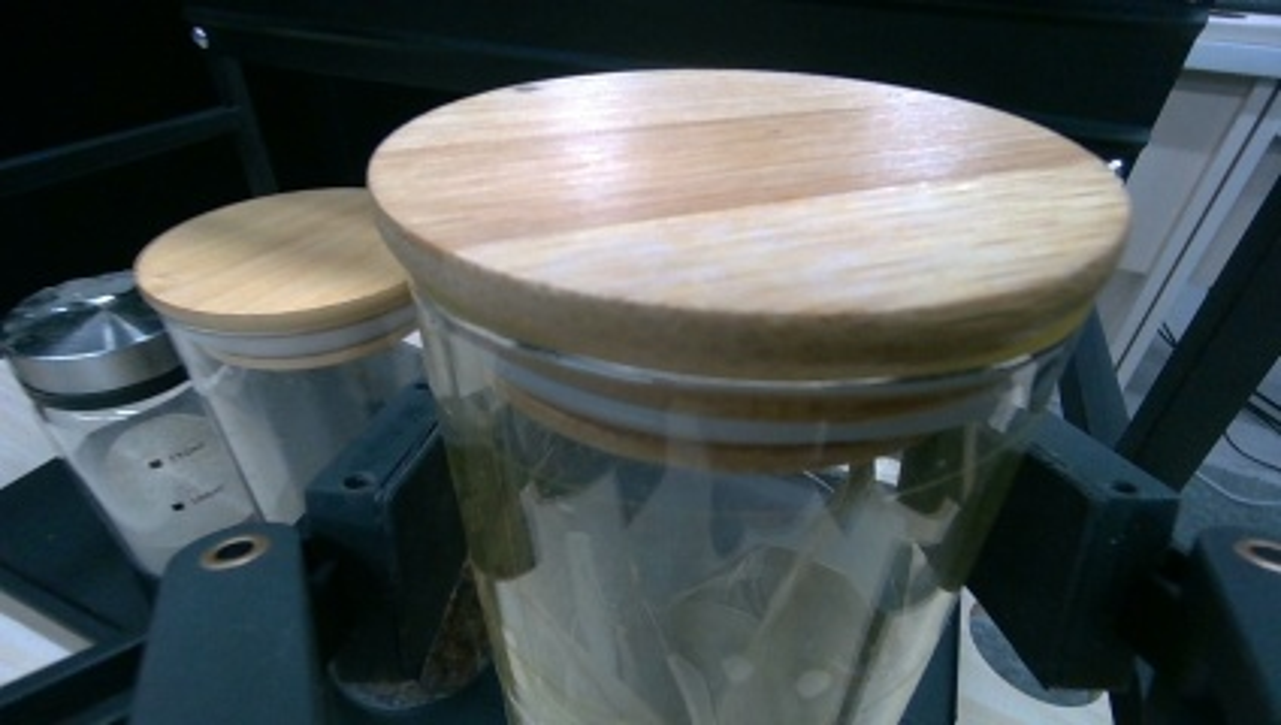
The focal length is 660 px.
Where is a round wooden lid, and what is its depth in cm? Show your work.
Location: (708, 222)
Edges: (380, 201), (1118, 247)
Size in pixels = √((1118 - 380)² + (247 - 201)²) = 739 px
True size ≈ 6.0 cm
Depth = focal length · true size / size in pixels = 660 · 6.0 / 739 = 5.4 cm
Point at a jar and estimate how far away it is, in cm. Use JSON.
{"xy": [759, 270], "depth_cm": 4.8}
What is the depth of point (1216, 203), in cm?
111.5
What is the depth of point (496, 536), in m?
0.07
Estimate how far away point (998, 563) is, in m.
0.08
